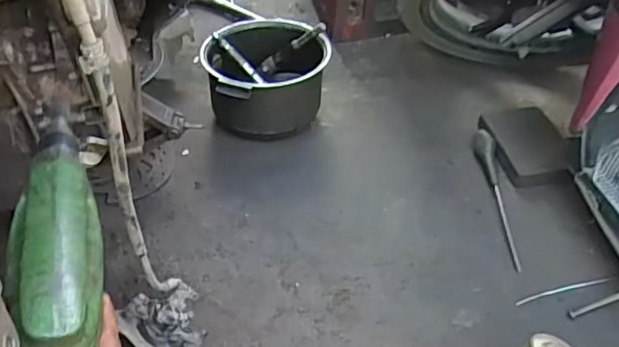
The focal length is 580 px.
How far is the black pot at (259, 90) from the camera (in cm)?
112.5
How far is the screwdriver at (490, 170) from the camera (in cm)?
100.3
